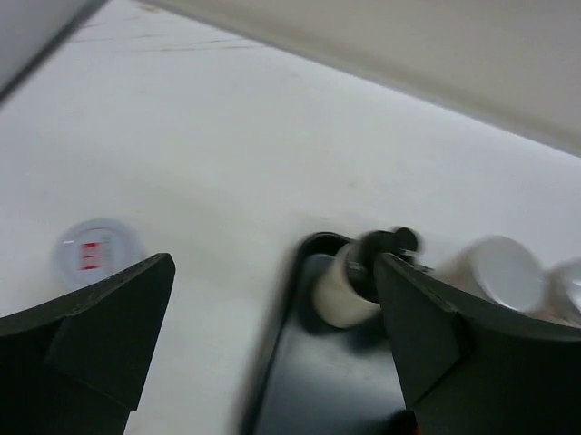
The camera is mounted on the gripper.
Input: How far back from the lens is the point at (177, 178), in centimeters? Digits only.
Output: 40.6
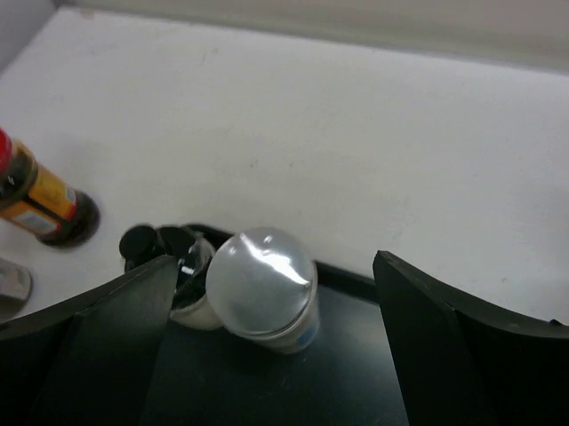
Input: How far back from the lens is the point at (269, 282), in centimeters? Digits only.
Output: 18.0
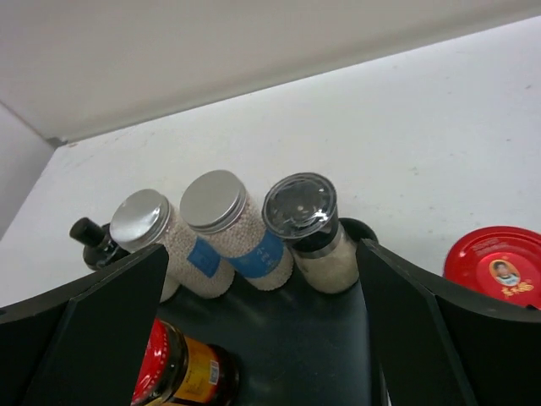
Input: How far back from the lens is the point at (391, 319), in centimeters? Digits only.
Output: 10.5
